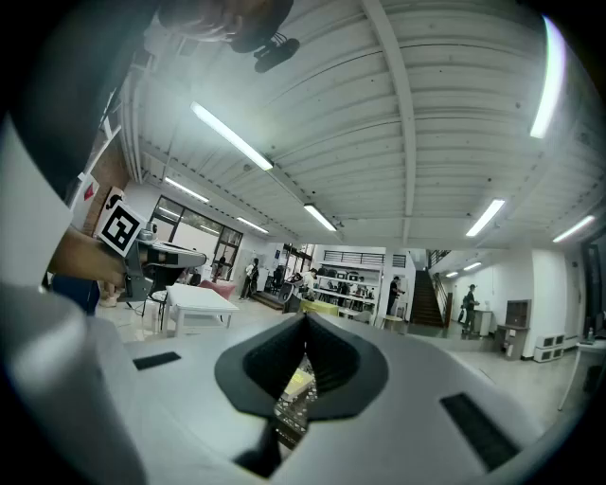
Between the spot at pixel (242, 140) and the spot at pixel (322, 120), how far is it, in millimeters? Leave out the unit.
931
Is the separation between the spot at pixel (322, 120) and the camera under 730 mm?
no
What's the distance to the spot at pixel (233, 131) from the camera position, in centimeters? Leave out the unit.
124.8
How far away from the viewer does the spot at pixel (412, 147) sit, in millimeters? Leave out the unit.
1132
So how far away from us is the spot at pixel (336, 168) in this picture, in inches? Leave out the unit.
78.9
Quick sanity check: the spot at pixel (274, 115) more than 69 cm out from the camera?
yes
